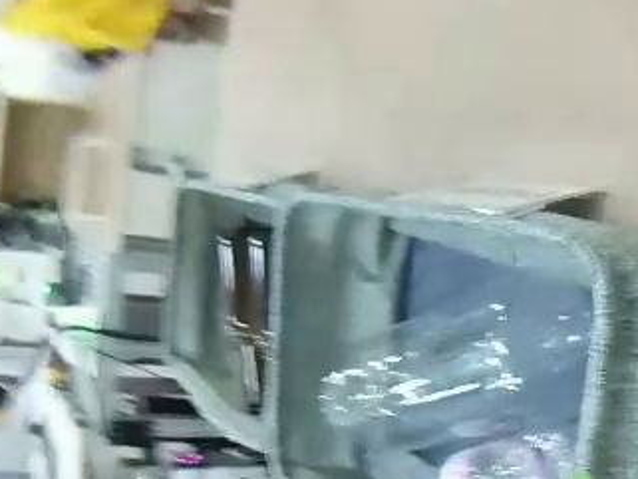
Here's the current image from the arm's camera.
Say whether point (378, 261) is located less than 20cm from the camera that shot this.
Answer: nope
Need depth of point (559, 404) from the camera. Reply in plain English.
Answer: Point (559, 404) has a depth from the camera of 40.2cm.
Work out which of point (537, 466) and point (58, 452) is closer to the camera. Reply in plain English.
Answer: For point (537, 466) versus point (58, 452), closer to the camera is point (537, 466).
If I'm looking through this camera, how far away is point (243, 472)? Reply in plain English.
Answer: In this image, the depth of point (243, 472) is roughly 247.7cm.
How far from the camera would you say point (551, 179) is? Reply in plain English.
Answer: By my estimate, point (551, 179) is 43.5cm from the camera.
Give me the depth of point (84, 10). Reply in plain English.
Answer: The camera sees point (84, 10) at a depth of 215.1cm.
Measure point (378, 261) to point (559, 404), straight line. Reply in plain English.
Answer: The estimated distance from point (559, 404) to point (378, 261) is 19.2cm.
